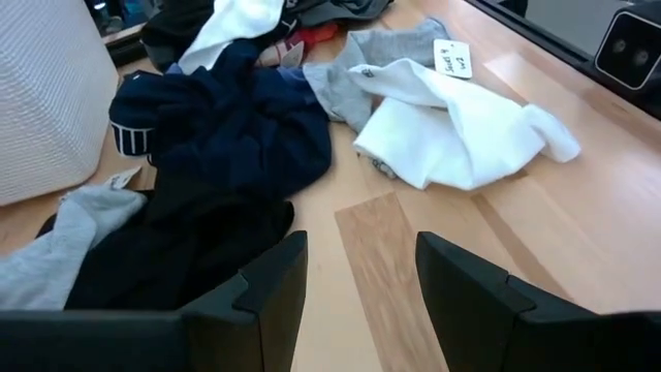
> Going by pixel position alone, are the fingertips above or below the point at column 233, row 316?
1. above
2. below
1.
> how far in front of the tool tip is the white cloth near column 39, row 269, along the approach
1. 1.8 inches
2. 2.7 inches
2.
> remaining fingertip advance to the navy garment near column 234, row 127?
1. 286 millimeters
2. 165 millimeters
2.
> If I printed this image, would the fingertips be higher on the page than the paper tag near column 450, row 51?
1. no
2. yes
1.
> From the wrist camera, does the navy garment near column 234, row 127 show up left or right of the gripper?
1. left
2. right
1.
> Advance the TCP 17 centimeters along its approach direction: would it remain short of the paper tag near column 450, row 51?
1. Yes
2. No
1.
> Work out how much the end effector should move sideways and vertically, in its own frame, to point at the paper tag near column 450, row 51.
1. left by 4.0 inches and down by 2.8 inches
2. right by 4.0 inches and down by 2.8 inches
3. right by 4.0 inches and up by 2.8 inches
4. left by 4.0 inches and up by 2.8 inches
3.
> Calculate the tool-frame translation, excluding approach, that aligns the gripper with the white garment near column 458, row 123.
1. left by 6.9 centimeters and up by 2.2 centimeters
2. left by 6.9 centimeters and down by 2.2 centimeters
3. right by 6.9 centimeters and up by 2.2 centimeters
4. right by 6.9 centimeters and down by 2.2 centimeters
3.
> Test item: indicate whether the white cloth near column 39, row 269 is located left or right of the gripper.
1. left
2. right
1.
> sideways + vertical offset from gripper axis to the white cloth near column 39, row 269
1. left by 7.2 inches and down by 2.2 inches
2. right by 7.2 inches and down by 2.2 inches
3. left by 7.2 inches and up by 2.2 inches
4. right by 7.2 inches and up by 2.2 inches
1.
